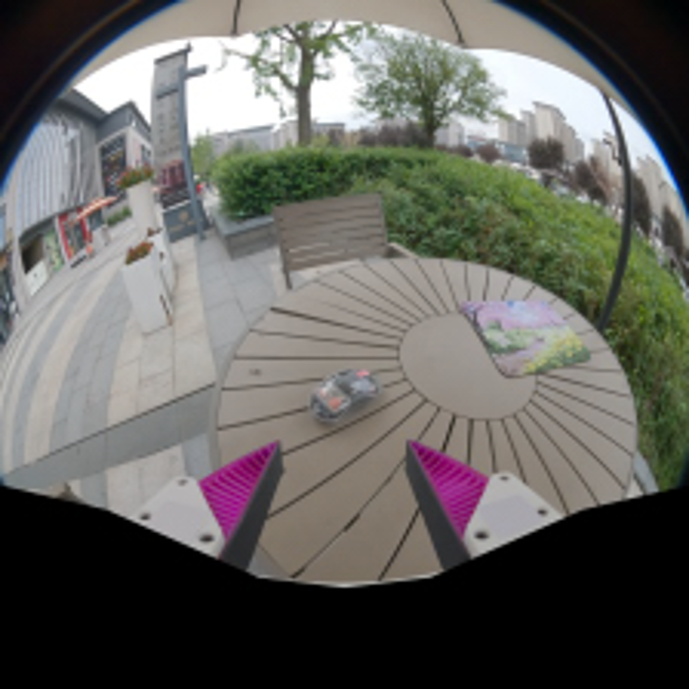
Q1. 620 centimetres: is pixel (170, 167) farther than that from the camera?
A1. No

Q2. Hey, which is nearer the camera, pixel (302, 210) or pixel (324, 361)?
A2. Pixel (324, 361)

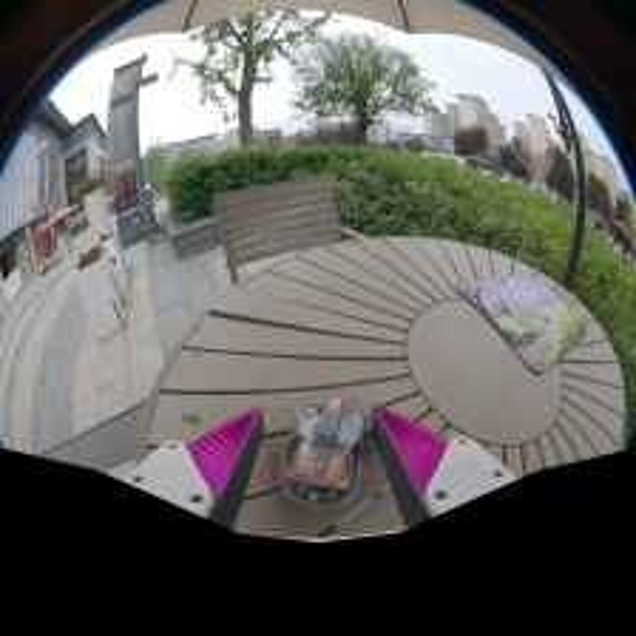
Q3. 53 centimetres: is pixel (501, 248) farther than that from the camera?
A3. Yes

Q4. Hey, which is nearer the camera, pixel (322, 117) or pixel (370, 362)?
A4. Pixel (370, 362)

